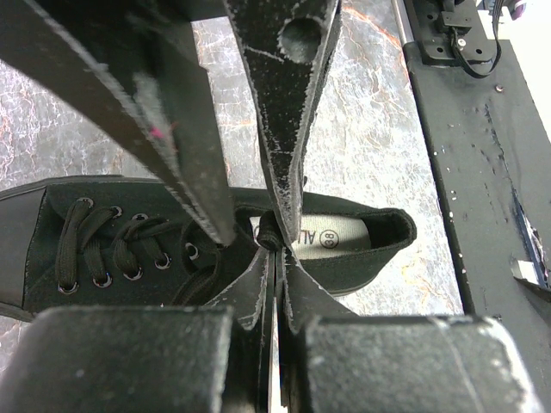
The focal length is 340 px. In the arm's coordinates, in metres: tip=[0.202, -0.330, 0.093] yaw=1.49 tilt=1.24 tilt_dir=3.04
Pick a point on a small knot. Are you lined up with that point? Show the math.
Small knot: at (269, 238)
Going straight down, the gripper lands at: (276, 249)
Error right in the image ≈ -0.005 m
Error up in the image ≈ -0.002 m
Image right, in the arm's axes = (cos(yaw), sin(yaw)) = (cos(1.49), sin(1.49)) = (0.081, 0.997)
Image up, in the arm's axes = (-sin(yaw), cos(yaw)) = (-0.997, 0.081)
Move = error right × image right + error up × image up = -0.005 × (0.081, 0.997) + (-0.002) × (-0.997, 0.081) = (0.002, -0.005) m
New position = tip + move = (0.202, -0.330) + (0.002, -0.005) = (0.204, -0.335) m
Distance to move = √(0.002² + (-0.005)²) = 0.005 m
Lined up (within 0.02 m)? 0.005 < 0.02, so yes
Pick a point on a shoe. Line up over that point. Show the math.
Shoe: at (87, 240)
Going straight down, the gripper lands at: (276, 249)
Error right in the image ≈ -0.097 m
Error up in the image ≈ 0.010 m
Image right, in the arm's axes = (cos(yaw), sin(yaw)) = (cos(1.49), sin(1.49)) = (0.081, 0.997)
Image up, in the arm's axes = (-sin(yaw), cos(yaw)) = (-0.997, 0.081)
Move = error right × image right + error up × image up = -0.097 × (0.081, 0.997) + 0.010 × (-0.997, 0.081) = (-0.018, -0.096) m
New position = tip + move = (0.202, -0.330) + (-0.018, -0.096) = (0.184, -0.426) m
Distance to move = √((-0.018)² + (-0.096)²) = 0.098 m
Lined up before the move (within 0.02 m)? 0.098 ≥ 0.02, so no
